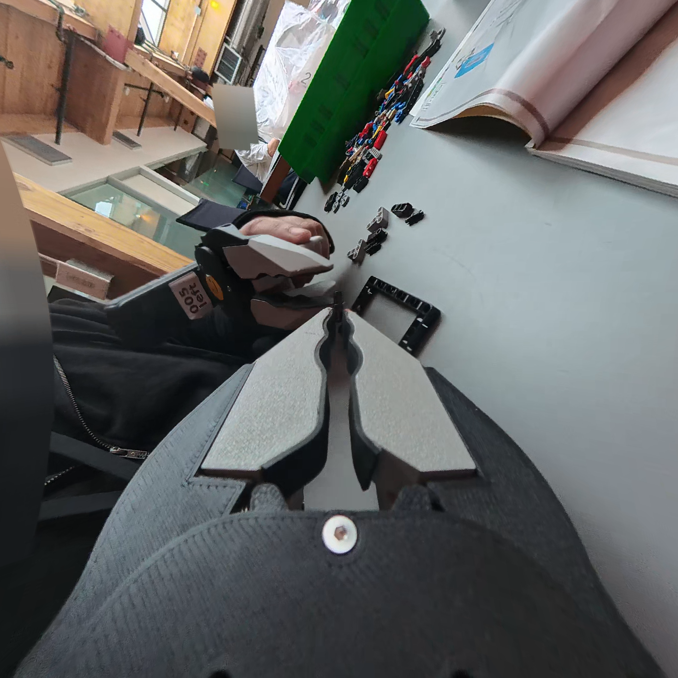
Estimate the camera's range to the open instruction booklet located at x=587, y=73. Use centimeters.

12.3

Tell me the depth offset from the spot at x=478, y=10 to the green bin located at x=348, y=84. Use centimeters.

15.7

If you measured from the camera, would the spot at x=214, y=224 or the spot at x=633, y=226 be closer?

spot at x=633, y=226

How far from the camera would you say the spot at x=98, y=504 is, in centimeters?

22.1

i need the depth for the spot at x=73, y=207
Use centimeters.

84.8

What depth does the camera see the spot at x=293, y=181 at, in centimeters?

97.0

How much is the distance from the green bin located at x=348, y=84 to the open instruction booklet located at x=587, y=73, in centimeters?

43.7

i need the depth for the spot at x=69, y=538
Use centimeters.

21.1

